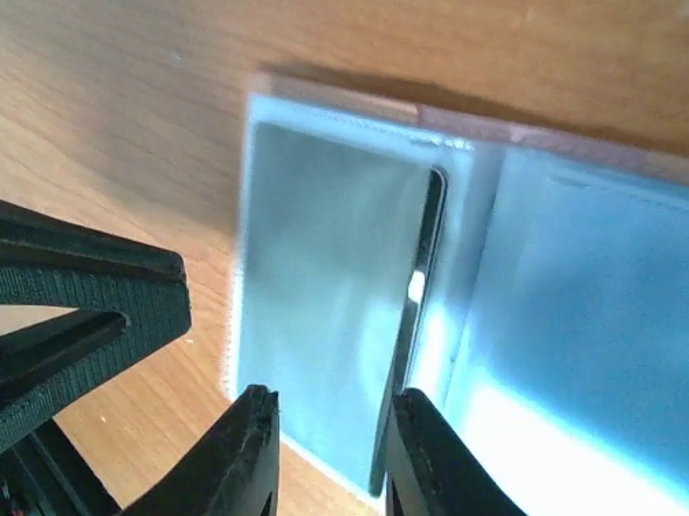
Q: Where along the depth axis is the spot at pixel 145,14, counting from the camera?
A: 17.3 cm
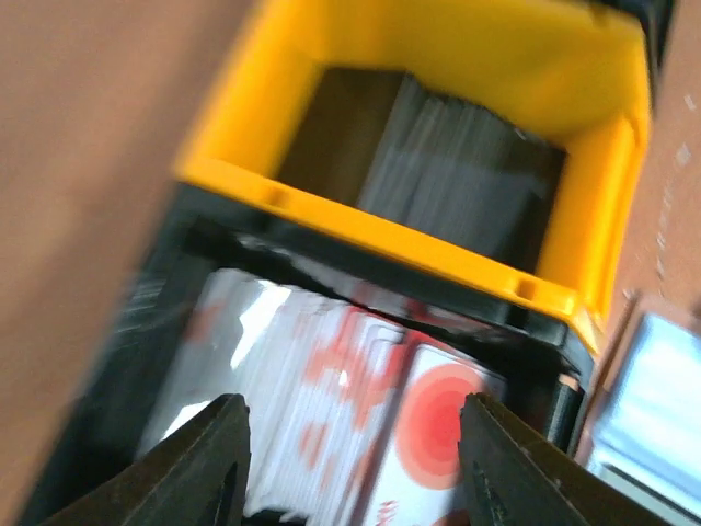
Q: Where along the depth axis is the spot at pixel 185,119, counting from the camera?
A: 23.3 cm
